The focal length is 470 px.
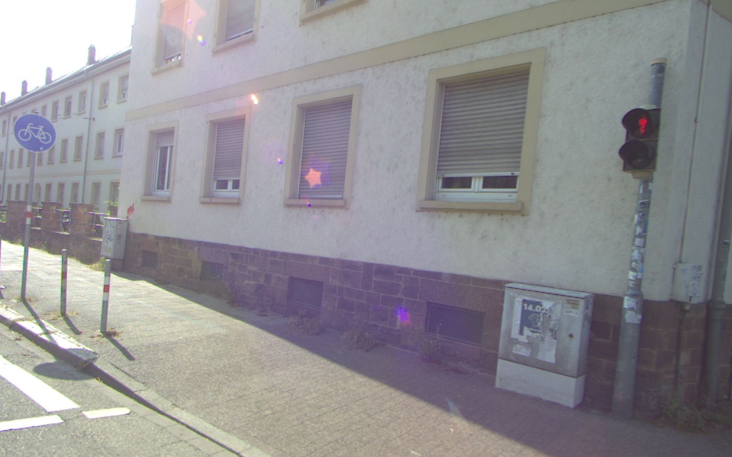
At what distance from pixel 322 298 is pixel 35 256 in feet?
35.9

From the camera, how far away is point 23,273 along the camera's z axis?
381 inches

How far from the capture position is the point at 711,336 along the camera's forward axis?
494 centimetres

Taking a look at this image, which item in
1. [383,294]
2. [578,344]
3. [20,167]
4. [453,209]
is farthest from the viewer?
[20,167]

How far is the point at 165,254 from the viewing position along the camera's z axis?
10.4 m

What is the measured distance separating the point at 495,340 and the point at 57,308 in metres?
6.27

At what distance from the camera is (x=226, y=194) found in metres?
9.42

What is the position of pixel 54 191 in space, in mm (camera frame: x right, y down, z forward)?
(-22569, -2577, 32851)

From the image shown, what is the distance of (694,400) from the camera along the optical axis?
16.1ft

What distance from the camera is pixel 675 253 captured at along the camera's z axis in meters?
4.70

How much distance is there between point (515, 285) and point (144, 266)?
29.7 ft

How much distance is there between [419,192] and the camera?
6.36 m

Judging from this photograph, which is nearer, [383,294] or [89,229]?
[383,294]

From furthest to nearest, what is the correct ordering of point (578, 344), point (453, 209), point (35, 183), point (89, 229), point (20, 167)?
point (20, 167) → point (35, 183) → point (89, 229) → point (453, 209) → point (578, 344)

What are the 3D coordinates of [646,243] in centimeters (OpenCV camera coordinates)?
(262, 14, 456)

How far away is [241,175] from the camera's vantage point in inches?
349

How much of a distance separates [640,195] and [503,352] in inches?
79.1

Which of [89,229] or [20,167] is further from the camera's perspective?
[20,167]

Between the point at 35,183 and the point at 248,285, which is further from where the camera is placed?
the point at 35,183

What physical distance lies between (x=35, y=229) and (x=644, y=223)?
18606 millimetres

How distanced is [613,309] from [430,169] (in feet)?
8.83

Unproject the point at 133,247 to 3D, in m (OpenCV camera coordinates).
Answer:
(-5.84, 0.45, 11.42)

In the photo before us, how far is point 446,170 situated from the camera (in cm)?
634
